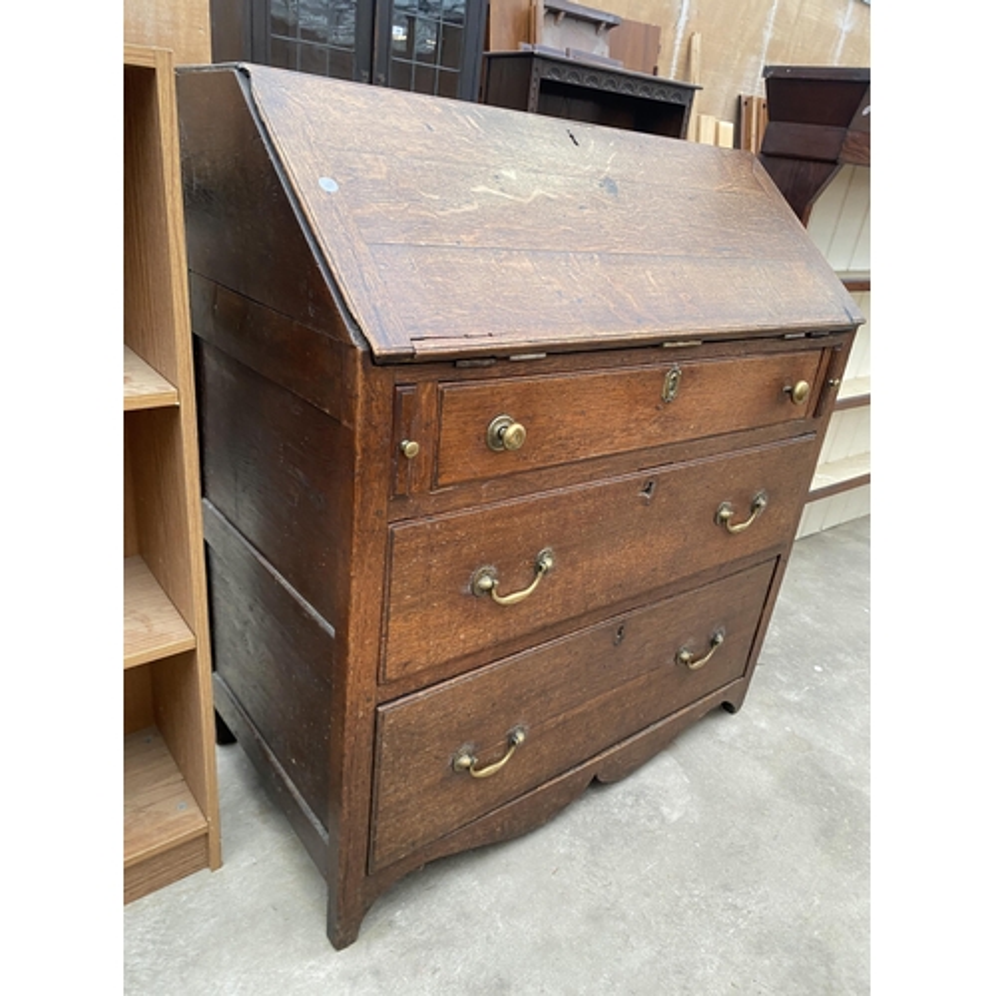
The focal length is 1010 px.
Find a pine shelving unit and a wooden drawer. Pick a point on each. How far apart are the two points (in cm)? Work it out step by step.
Pine shelving unit: pixel (160, 512), depth ≈ 141.8 cm
Wooden drawer: pixel (584, 552), depth ≈ 140.0 cm
Difference across the image ≈ 59.5 cm
Depth difference = 141.8 - 140.0 = 1.8 cm
Total distance = √(difference across the image² + depth difference²) = √(59.5² + 1.8²) = 59.5 cm
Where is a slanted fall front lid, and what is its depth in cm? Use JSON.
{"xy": [530, 228], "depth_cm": 130.0}
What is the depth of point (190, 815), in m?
1.494
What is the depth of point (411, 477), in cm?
116.3
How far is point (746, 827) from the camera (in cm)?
172.2
